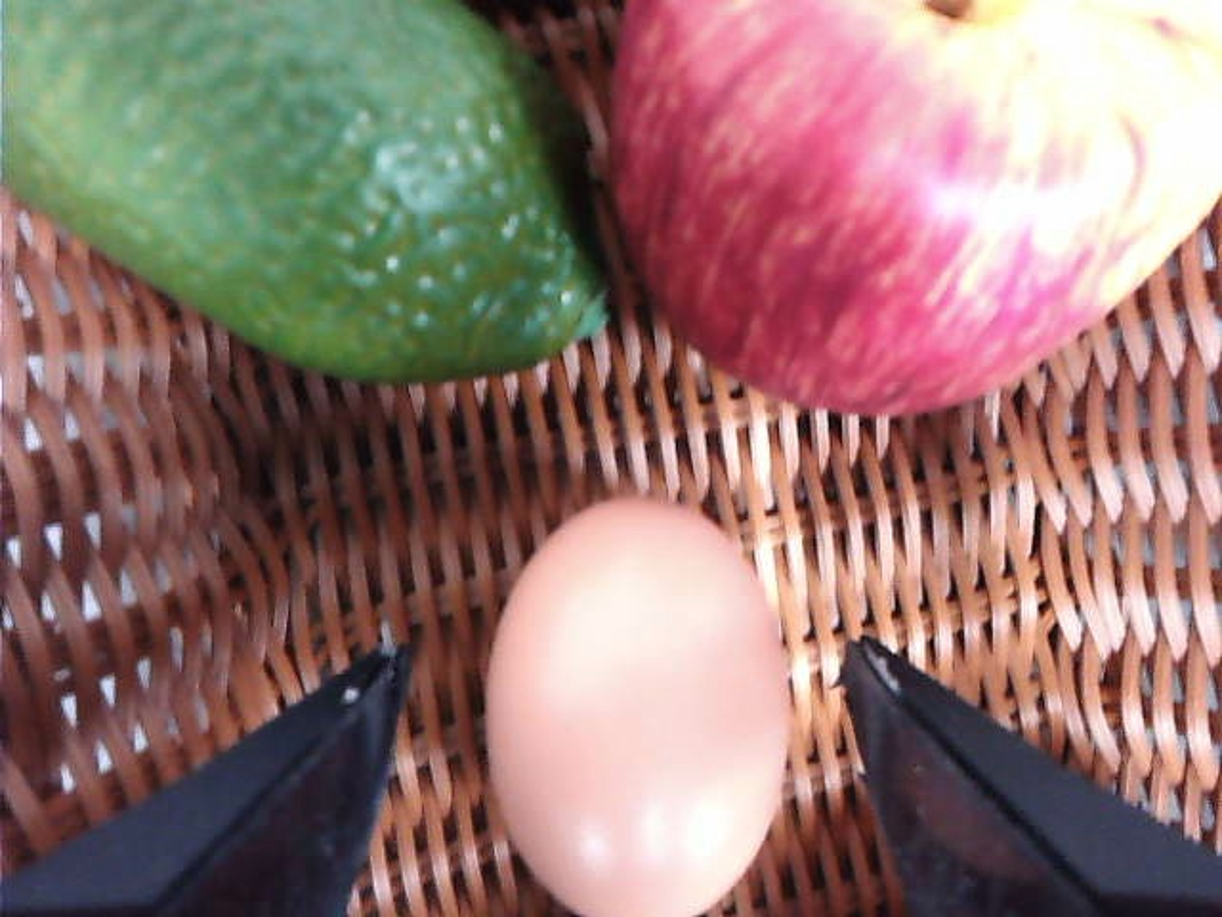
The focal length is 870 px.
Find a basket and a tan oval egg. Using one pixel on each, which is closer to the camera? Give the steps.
Basket: at (231, 520), depth: about 13.7 cm
Tan oval egg: at (638, 696), depth: about 10.9 cm
Comparison: 10.9 < 13.7
Closer to the camera: tan oval egg
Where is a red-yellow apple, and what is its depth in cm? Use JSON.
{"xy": [881, 199], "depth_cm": 7.8}
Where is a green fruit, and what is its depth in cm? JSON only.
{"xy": [350, 180], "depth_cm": 9.3}
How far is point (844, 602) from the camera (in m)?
0.150
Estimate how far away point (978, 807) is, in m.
0.086
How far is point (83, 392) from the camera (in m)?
0.118
